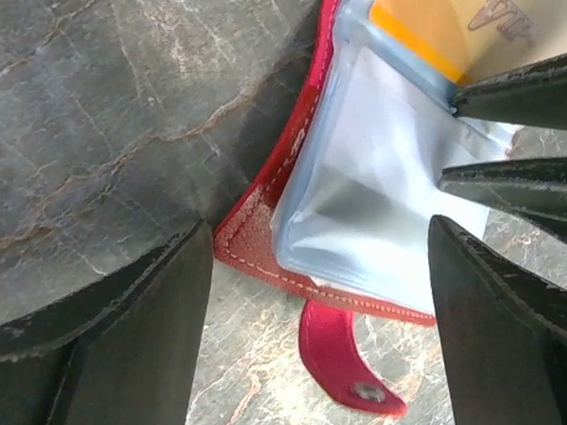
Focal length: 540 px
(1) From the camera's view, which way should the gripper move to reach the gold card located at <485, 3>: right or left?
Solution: right
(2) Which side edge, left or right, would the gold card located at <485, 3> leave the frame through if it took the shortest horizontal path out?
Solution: right
